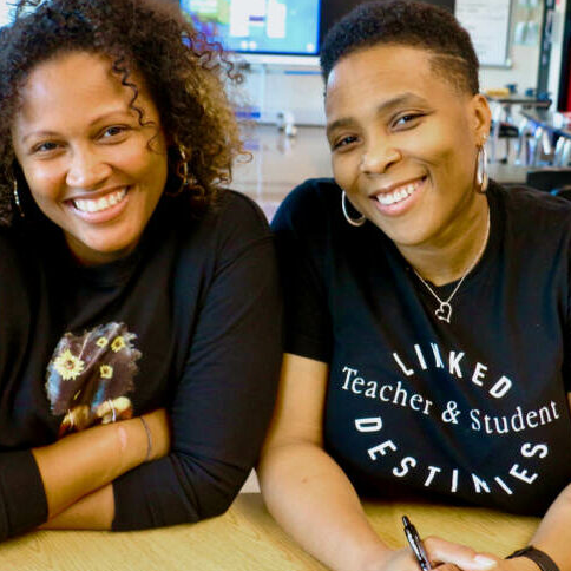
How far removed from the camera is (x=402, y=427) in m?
1.25

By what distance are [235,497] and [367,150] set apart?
0.53 m

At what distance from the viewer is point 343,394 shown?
50.7 inches

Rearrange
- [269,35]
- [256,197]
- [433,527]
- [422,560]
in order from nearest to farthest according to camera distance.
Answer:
[422,560]
[433,527]
[256,197]
[269,35]

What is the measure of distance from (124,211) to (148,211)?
0.05 m

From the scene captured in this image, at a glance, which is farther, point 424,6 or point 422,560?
point 424,6

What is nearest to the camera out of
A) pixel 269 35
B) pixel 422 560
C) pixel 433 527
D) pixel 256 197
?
pixel 422 560

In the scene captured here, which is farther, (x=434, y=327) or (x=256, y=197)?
(x=256, y=197)

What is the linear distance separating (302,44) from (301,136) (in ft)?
4.18

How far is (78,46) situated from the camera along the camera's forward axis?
1.20 metres

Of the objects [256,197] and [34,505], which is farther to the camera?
[256,197]

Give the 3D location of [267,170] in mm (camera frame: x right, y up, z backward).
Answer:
(-201, 1257, -9759)

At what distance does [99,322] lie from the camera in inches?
49.4

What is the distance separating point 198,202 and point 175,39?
240 mm

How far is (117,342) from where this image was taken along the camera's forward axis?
126cm

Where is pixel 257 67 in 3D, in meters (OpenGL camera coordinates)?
(-0.39, 3.08, -12.68)

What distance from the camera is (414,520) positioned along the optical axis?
1.22 meters

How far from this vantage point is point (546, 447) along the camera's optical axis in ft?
4.05

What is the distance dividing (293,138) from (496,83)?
3234 mm

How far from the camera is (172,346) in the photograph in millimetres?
1284

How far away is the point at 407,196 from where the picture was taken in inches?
49.5

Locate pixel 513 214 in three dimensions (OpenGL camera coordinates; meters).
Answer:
(0.34, 0.11, -1.34)

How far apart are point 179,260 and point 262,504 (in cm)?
38
